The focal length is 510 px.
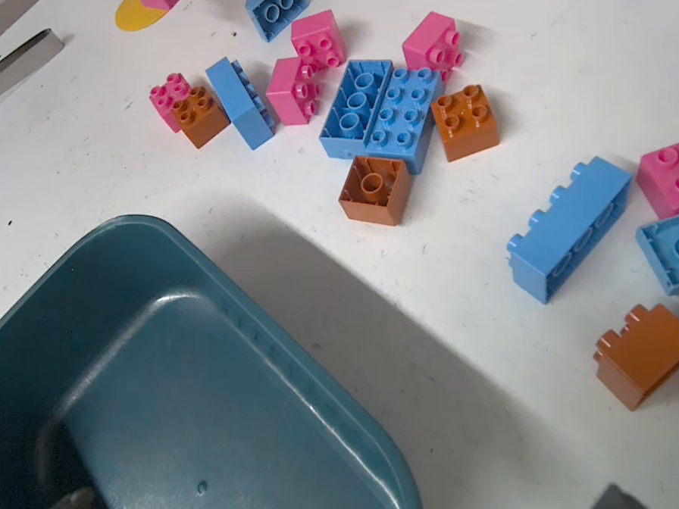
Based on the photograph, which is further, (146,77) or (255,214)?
(146,77)

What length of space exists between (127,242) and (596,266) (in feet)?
0.821

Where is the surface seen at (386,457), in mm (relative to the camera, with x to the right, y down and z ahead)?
(17, 66, 184)

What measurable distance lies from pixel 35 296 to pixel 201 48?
10.22 inches

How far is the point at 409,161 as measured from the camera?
11.86 inches

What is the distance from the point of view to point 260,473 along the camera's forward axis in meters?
0.262

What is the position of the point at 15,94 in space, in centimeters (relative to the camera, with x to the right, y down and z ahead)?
(-32.9, -15.3, 51.9)

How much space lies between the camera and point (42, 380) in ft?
0.995

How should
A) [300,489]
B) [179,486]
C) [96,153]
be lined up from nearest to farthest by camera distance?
[300,489]
[179,486]
[96,153]

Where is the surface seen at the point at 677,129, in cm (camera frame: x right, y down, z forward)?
(18.2, -6.3, 27.0)

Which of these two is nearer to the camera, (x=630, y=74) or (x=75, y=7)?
(x=630, y=74)

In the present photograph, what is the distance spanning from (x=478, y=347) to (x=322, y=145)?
169mm

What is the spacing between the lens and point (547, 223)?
23.8cm

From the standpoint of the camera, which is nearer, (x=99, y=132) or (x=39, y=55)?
(x=99, y=132)

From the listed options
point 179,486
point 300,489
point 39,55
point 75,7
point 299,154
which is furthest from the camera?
point 75,7

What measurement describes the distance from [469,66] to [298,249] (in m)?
0.162

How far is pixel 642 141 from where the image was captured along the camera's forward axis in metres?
0.274

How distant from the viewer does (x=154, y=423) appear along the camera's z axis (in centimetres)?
29.3

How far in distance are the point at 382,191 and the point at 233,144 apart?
0.143 m

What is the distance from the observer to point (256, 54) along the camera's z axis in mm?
420

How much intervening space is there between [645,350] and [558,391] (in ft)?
0.149

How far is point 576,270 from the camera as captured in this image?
0.838ft

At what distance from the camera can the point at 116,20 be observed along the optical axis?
517mm
